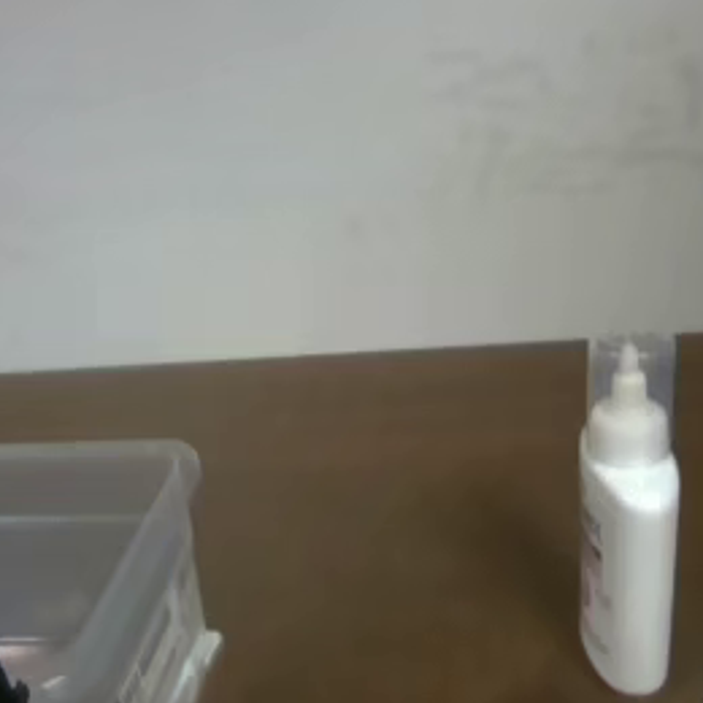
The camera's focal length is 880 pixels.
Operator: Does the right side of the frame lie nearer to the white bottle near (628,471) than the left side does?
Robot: yes
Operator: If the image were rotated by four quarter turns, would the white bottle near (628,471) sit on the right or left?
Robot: right
